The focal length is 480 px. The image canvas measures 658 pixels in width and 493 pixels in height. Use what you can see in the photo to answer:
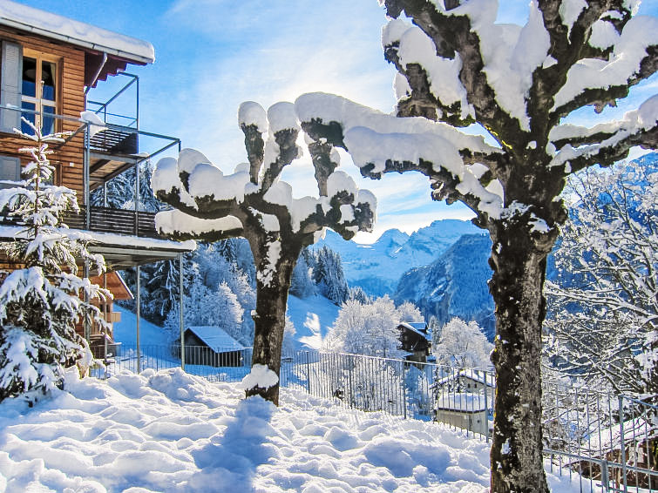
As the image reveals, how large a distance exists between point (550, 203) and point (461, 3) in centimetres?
275

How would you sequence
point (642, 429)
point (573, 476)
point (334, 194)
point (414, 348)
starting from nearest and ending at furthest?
point (573, 476), point (334, 194), point (642, 429), point (414, 348)

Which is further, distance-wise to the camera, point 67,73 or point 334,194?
point 67,73

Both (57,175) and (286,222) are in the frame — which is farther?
(57,175)

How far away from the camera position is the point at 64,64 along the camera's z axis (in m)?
15.6

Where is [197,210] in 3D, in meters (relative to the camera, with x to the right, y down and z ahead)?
(-2.74, -0.75, 10.02)

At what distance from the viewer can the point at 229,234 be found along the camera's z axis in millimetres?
11617

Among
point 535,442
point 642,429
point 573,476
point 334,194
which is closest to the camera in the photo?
point 535,442

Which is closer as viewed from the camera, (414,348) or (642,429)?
(642,429)

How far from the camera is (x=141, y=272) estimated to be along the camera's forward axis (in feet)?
149

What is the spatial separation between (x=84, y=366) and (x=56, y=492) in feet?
18.2

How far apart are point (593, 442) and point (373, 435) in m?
11.4

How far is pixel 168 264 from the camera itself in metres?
44.8

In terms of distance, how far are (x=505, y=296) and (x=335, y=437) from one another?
13.8ft

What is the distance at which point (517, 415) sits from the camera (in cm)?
562

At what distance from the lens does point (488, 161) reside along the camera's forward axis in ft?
20.4

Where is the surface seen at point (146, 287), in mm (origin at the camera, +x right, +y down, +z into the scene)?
(-17334, 3857, 45750)

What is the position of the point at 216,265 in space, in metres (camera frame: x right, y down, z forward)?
(-12.16, 2.03, 52.00)

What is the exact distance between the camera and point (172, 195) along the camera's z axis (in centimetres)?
991

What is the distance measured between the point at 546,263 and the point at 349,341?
3783 centimetres

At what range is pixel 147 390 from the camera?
1049cm

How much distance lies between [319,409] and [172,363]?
84.0ft

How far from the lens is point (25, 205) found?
32.2ft
